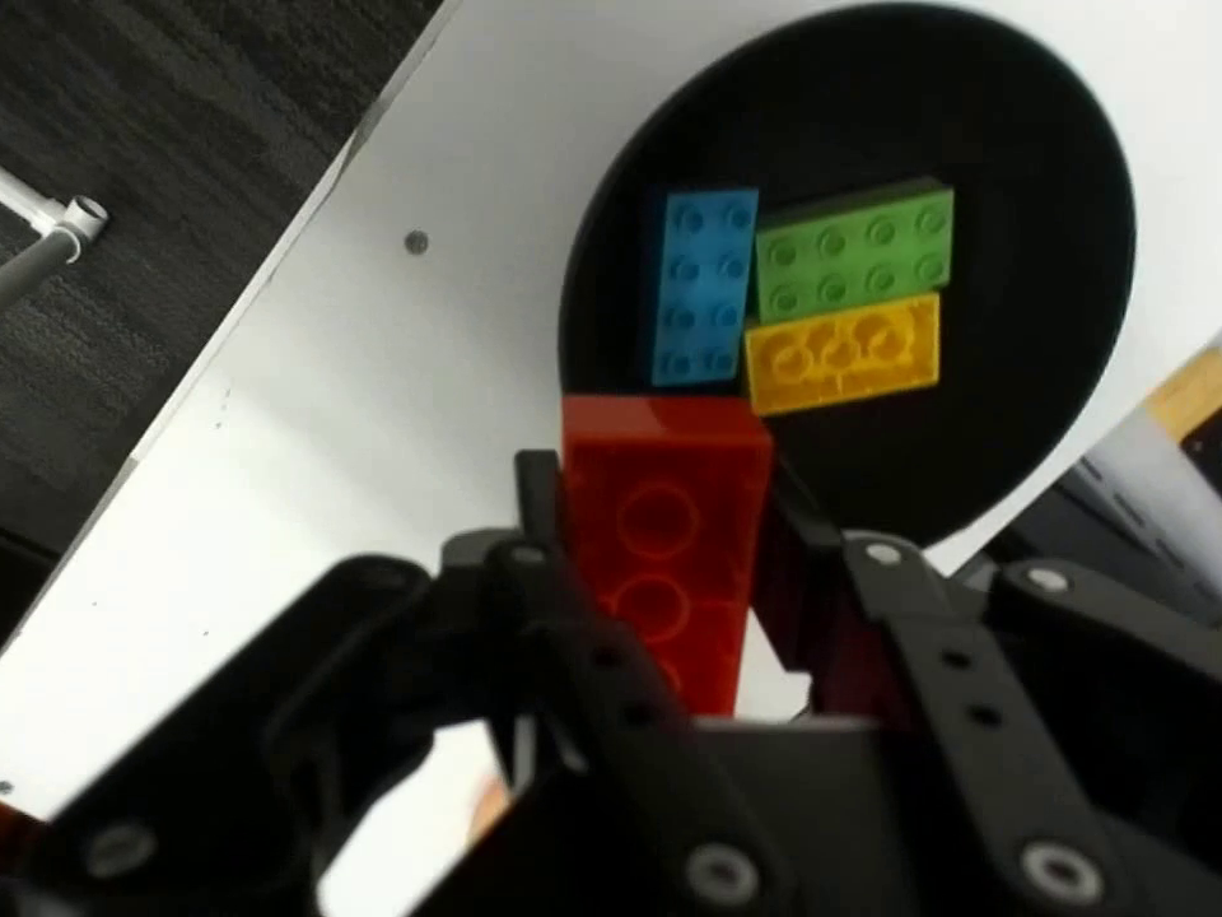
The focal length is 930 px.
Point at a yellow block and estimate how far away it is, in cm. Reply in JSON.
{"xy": [849, 354], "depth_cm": 30.5}
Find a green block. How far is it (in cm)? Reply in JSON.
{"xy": [849, 250], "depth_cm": 29.6}
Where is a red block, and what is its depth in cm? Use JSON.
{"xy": [668, 456], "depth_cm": 14.7}
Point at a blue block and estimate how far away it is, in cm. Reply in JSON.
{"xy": [708, 220], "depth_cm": 26.7}
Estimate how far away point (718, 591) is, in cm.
15.5
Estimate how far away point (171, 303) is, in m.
1.159
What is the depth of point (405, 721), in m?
0.119
